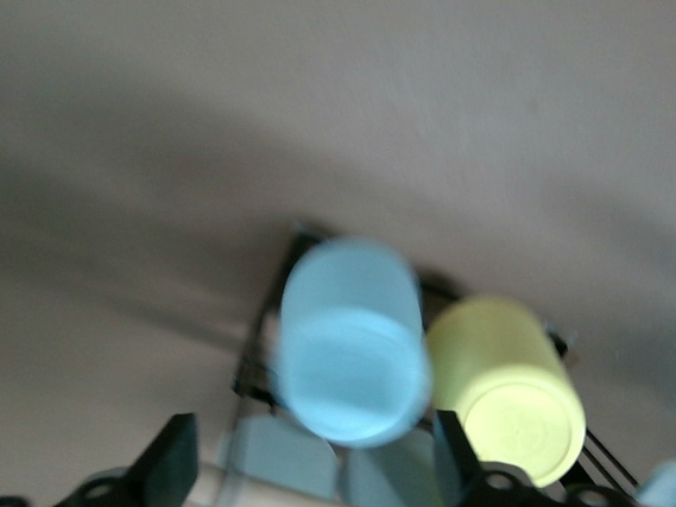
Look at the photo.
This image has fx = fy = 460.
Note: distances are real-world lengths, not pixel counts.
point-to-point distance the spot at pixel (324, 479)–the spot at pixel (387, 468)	1.6 inches
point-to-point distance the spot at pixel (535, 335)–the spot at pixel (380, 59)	7.6 inches
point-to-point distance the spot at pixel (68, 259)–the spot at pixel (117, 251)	1.3 inches
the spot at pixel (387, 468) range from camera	9.9 inches
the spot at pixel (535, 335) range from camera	9.5 inches
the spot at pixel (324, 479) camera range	9.1 inches
